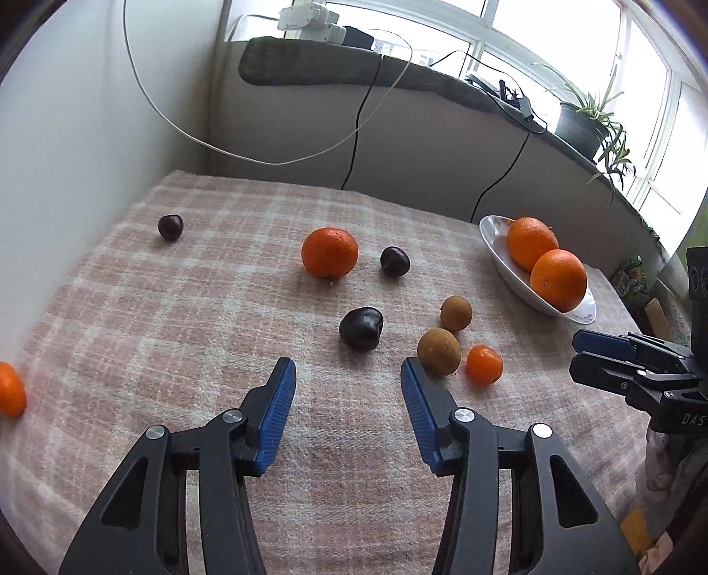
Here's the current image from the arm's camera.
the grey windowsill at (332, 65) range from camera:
29.6cm
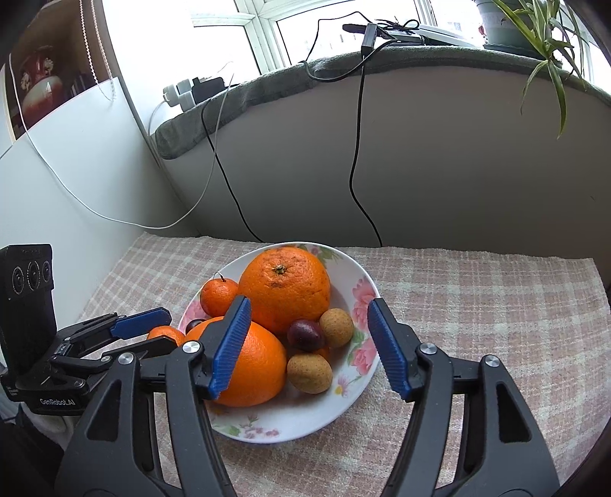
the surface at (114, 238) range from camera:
40.2cm
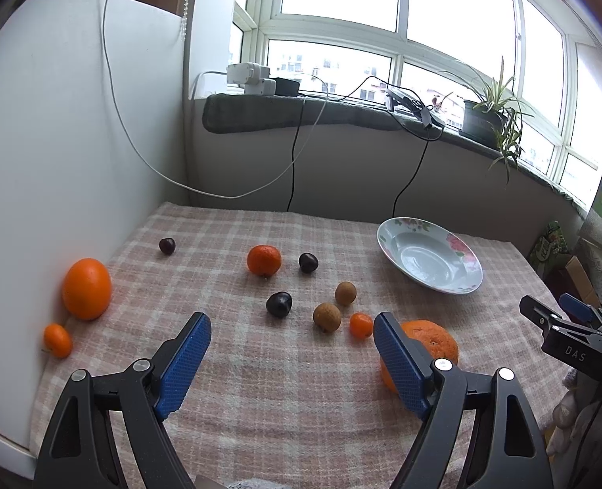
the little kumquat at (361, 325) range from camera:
22.7cm
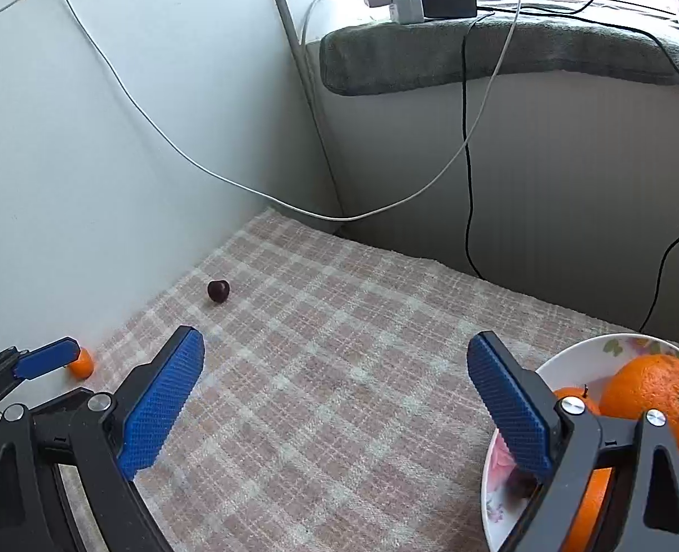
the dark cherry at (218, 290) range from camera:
34.0cm
